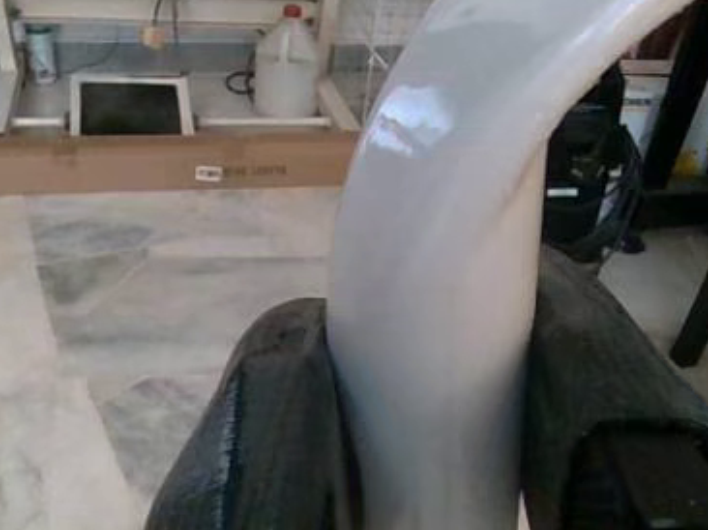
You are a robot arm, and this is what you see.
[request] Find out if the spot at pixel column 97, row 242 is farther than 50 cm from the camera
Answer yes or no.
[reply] Yes.
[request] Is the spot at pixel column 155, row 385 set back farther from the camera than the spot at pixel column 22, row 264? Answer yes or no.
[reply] No.
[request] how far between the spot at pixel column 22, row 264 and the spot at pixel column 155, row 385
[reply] 36.1 cm.
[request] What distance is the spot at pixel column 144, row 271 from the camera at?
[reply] 125.1 cm.
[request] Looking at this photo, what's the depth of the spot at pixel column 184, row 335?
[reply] 113.2 cm.
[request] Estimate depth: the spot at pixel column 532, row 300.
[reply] 7.6 cm.
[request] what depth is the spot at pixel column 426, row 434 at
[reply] 7.6 cm.
